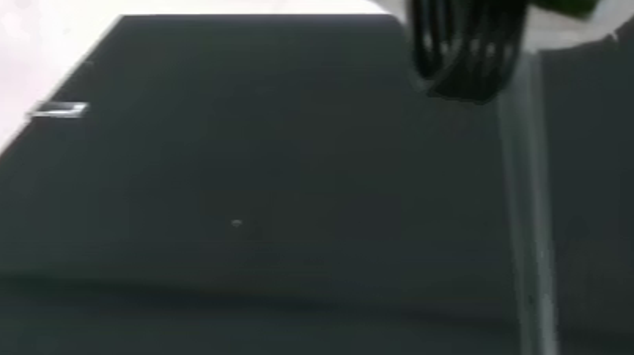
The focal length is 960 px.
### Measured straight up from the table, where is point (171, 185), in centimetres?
around 0.0 centimeters

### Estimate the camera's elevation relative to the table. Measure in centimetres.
around 40.2 centimeters

